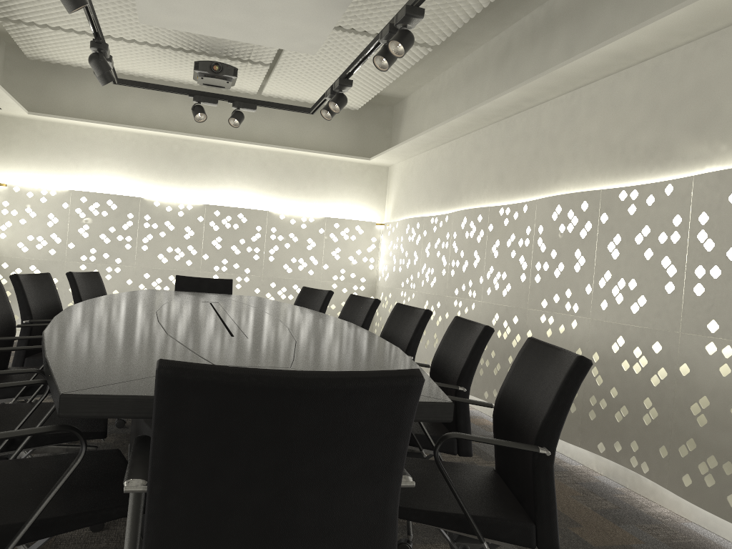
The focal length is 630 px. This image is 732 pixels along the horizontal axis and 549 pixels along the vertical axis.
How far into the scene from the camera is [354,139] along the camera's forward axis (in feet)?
21.8

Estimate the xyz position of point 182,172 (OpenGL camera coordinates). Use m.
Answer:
(-1.78, 0.99, -6.16)

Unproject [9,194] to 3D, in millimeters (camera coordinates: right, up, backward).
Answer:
(-3162, 714, -5625)

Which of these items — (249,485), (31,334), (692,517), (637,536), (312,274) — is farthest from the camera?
(312,274)

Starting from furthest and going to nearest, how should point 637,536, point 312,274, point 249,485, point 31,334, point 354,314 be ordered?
point 312,274 > point 354,314 > point 31,334 > point 637,536 > point 249,485

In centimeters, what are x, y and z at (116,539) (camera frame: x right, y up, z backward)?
(-78, -83, -199)

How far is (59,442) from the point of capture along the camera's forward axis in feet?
5.79

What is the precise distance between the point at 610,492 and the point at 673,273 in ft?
3.34

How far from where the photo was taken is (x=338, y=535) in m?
1.03

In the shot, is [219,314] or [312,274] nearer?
[219,314]

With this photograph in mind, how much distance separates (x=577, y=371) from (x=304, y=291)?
10.3 feet

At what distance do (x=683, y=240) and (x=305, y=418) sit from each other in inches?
87.8

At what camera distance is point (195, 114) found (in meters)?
4.56

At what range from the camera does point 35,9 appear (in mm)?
4319

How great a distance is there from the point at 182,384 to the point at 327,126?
19.4ft

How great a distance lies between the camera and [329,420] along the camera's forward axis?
3.19ft

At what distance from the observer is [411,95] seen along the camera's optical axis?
625 centimetres

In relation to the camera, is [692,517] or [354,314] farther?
[354,314]

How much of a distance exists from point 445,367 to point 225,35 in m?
2.32

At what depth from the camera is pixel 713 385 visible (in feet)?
8.04

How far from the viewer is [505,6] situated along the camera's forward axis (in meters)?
4.07

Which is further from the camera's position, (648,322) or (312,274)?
(312,274)

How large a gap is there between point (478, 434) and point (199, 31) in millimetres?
2790
